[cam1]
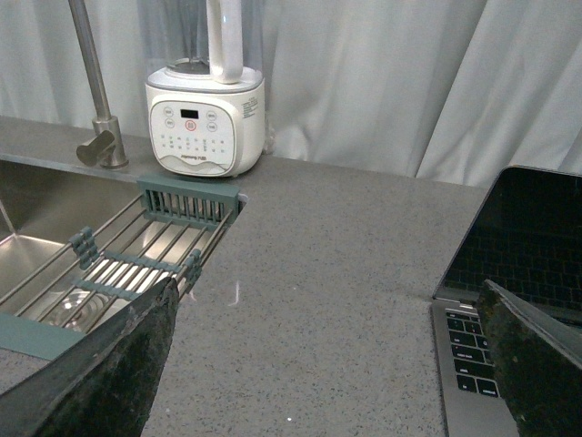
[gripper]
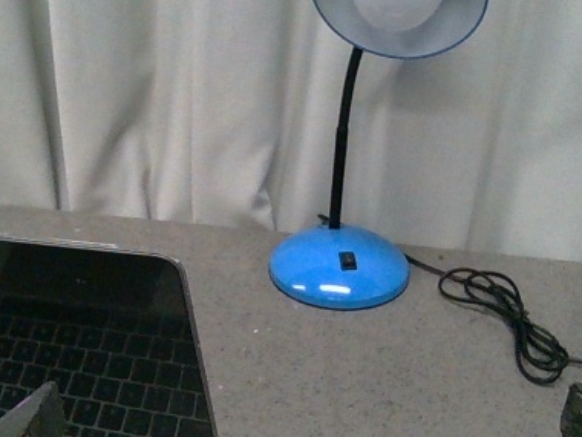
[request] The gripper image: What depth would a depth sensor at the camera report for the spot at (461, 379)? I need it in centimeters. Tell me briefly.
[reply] Around 48.8 cm.
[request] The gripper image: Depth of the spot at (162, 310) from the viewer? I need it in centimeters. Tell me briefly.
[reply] Somewhere near 26.5 cm.
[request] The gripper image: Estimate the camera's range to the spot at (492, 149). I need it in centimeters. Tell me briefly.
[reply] 64.2 cm or so.
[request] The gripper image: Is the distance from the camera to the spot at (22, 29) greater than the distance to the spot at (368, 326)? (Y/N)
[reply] Y
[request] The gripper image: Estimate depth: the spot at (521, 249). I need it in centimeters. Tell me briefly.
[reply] Looks like 67.6 cm.
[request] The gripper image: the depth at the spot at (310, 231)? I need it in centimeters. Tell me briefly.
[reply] It's roughly 65.0 cm from the lens.
